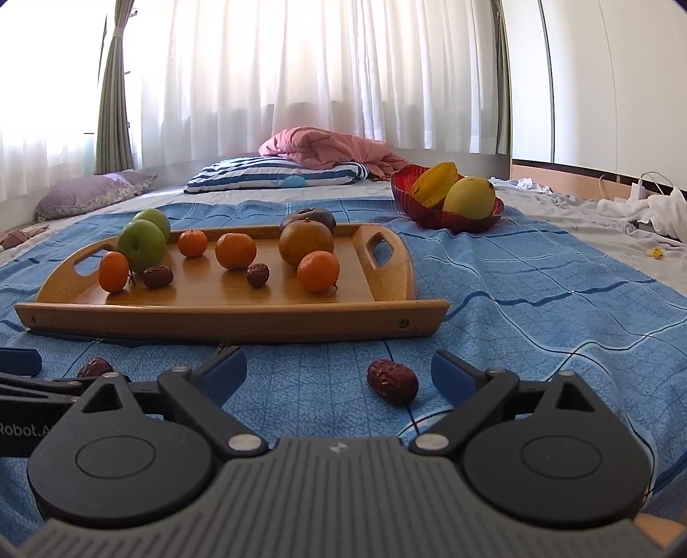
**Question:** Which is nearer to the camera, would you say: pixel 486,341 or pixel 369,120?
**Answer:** Closer: pixel 486,341

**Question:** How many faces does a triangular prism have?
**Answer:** A triangular prism has five faces.

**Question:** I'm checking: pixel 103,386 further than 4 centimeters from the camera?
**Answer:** yes

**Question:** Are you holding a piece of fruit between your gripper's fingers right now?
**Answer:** No, nothing is held.

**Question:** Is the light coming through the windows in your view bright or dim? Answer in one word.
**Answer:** Bright

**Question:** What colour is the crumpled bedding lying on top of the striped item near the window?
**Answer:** Pink

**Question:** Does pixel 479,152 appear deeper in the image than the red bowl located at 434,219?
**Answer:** yes

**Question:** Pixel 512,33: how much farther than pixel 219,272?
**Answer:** Close to 88.8 centimeters.

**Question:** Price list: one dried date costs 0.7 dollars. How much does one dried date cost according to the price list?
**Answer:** One dried date costs 0.7 dollars.

